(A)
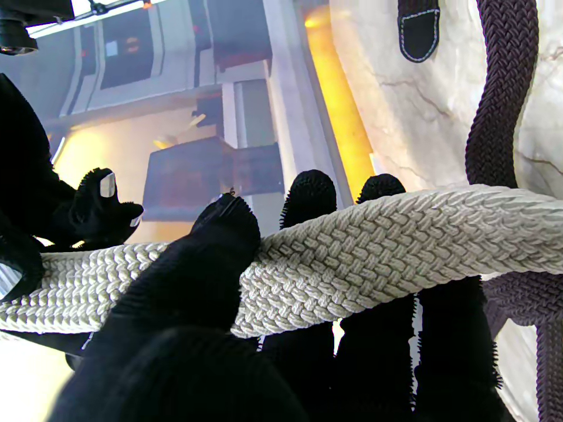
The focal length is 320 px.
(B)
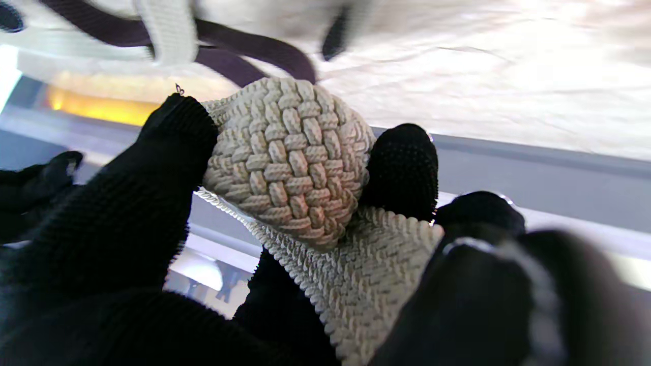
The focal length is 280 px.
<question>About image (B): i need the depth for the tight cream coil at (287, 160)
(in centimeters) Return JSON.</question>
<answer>{"value_cm": 8.3}</answer>
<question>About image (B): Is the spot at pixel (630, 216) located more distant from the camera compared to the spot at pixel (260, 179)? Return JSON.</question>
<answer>{"value": true}</answer>
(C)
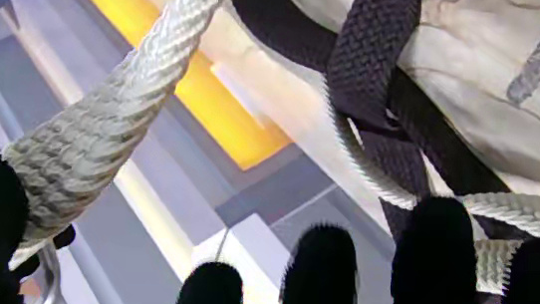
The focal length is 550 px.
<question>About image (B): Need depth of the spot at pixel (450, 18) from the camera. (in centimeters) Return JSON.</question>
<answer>{"value_cm": 18.6}</answer>
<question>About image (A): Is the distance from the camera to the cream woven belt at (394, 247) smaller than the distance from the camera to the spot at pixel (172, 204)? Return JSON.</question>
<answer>{"value": true}</answer>
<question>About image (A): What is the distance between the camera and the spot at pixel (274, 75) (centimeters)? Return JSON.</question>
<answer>{"value_cm": 73.4}</answer>
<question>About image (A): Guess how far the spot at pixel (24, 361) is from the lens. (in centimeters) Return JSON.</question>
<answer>{"value_cm": 44.8}</answer>
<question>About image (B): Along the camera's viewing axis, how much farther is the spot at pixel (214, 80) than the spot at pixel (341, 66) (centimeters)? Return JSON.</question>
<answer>{"value_cm": 13.7}</answer>
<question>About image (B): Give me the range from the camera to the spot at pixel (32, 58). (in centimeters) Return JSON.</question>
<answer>{"value_cm": 51.3}</answer>
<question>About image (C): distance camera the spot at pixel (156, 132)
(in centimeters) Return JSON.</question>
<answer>{"value_cm": 62.6}</answer>
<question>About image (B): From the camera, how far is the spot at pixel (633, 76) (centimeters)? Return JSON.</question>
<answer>{"value_cm": 20.0}</answer>
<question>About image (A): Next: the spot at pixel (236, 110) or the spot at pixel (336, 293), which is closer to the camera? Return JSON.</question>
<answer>{"value": "spot at pixel (336, 293)"}</answer>
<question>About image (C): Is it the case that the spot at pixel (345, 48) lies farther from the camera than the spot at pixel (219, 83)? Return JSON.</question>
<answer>{"value": false}</answer>
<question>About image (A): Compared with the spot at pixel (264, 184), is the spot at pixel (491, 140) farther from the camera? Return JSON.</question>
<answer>{"value": false}</answer>
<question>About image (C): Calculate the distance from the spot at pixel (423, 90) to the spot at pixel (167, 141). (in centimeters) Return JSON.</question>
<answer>{"value_cm": 39.7}</answer>
